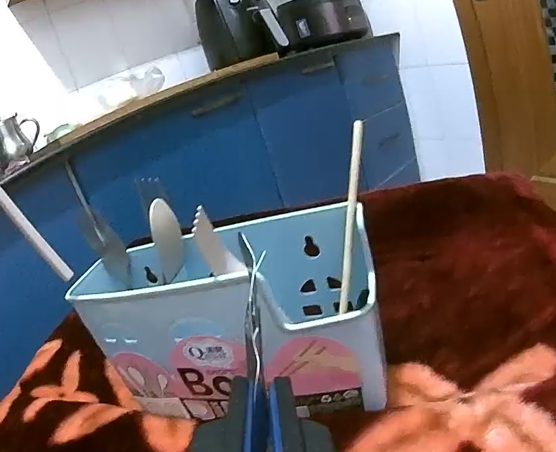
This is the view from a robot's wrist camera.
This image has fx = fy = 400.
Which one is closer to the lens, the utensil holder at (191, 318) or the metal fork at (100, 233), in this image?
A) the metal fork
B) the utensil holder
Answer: B)
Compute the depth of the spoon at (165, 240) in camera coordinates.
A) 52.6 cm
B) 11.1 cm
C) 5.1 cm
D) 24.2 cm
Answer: D)
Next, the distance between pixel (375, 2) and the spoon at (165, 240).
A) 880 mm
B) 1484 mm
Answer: B)
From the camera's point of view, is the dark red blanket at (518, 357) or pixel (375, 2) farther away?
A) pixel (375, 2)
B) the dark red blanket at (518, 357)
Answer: A)
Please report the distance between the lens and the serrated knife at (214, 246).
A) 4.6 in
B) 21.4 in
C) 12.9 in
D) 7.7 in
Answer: D)
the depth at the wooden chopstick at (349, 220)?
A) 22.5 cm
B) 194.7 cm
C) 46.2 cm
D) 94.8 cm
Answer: A)
